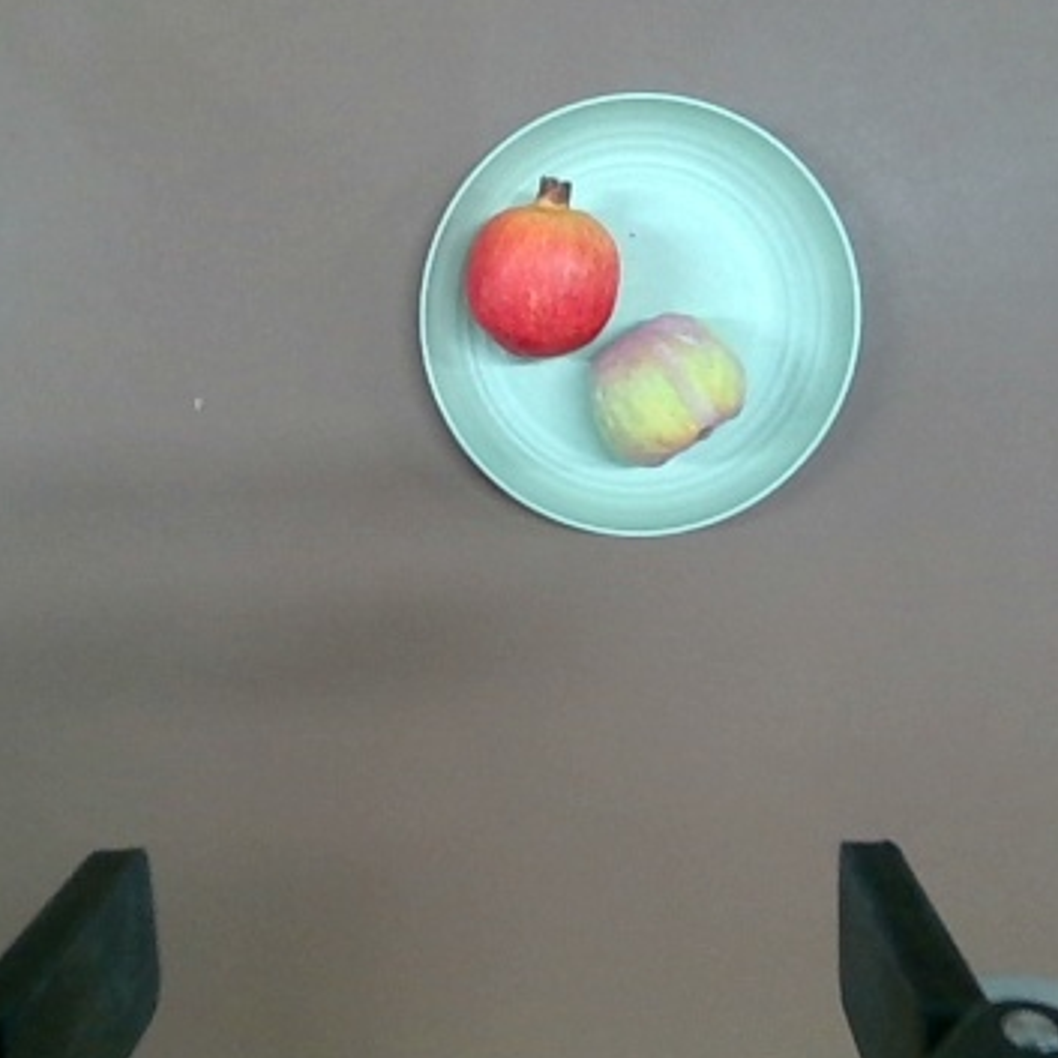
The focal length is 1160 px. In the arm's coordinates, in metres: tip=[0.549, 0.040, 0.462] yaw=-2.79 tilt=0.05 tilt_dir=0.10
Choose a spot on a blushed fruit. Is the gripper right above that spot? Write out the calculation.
Blushed fruit: at (543, 262)
Spot straight below the gripper: (583, 467)
Offset right in the image ≈ -0.016 m
Offset up in the image ≈ 0.105 m
Image right, in the arm's axes = (cos(yaw), sin(yaw)) = (cos(-2.79), sin(-2.79)) = (-0.939, -0.344)
Image up, in the arm's axes = (-sin(yaw), cos(yaw)) = (0.344, -0.939)
Move = offset right × image right + offset up × image up = -0.016 × (-0.939, -0.344) + 0.105 × (0.344, -0.939) = (0.051, -0.093) m
New position = tip + move = (0.549, 0.040) + (0.051, -0.093) = (0.600, -0.053) m
Length of the move = √(0.051² + (-0.093)²) = 0.106 m
Lined up (within 0.02 m)? 0.106 ≥ 0.02, so no
